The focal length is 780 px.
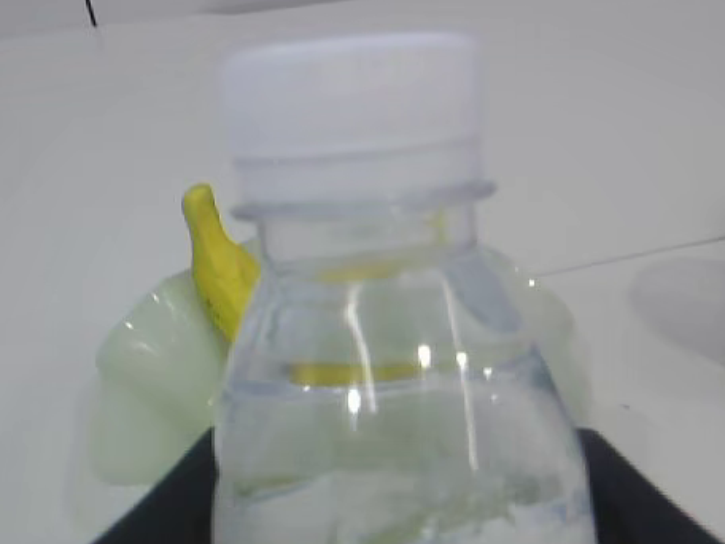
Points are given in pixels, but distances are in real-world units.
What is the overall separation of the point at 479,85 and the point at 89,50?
1.409ft

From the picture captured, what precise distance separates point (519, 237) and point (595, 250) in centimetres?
4.8

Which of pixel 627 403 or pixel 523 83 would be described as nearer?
pixel 627 403

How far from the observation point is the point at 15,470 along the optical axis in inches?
14.37

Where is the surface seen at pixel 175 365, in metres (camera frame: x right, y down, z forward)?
(-0.090, 0.045, 0.379)

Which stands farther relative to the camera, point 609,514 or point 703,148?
point 703,148

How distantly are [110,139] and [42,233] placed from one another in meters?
0.143

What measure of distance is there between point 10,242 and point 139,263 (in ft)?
0.329

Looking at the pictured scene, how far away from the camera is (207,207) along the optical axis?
38.2 centimetres

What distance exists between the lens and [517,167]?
1.869 feet

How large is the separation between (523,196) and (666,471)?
24.4cm

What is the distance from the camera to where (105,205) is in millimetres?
565

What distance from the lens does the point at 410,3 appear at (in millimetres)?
901

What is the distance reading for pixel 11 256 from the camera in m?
0.518

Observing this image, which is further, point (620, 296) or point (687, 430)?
point (620, 296)

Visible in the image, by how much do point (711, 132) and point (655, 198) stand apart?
11.2 centimetres

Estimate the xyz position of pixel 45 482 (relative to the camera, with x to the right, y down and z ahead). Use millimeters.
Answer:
(-142, 94, 357)

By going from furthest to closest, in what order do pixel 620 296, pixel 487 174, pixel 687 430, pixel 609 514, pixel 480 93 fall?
1. pixel 480 93
2. pixel 487 174
3. pixel 620 296
4. pixel 687 430
5. pixel 609 514

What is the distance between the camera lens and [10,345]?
0.442 meters

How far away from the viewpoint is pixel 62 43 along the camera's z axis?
86.1 centimetres

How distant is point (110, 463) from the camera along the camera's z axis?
1.127 ft

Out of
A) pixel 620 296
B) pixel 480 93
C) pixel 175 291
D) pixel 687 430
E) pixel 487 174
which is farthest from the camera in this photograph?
pixel 480 93

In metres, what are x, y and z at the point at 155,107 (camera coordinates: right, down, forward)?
(-0.184, -0.146, 0.706)
